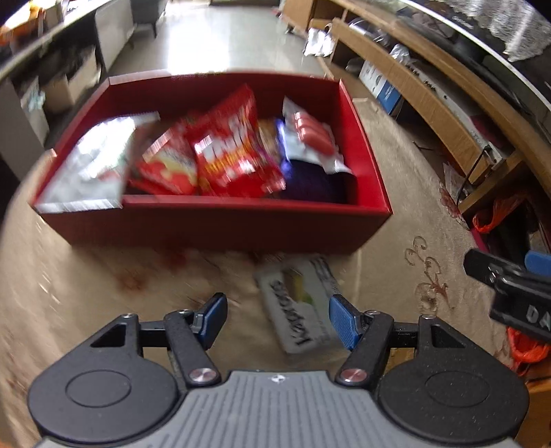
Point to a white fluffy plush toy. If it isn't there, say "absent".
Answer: absent
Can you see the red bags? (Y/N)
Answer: Y
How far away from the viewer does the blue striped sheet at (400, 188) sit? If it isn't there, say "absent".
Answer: absent
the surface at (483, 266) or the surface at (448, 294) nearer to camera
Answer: The surface at (483, 266)
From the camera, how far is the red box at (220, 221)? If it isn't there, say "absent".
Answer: 16.1 cm
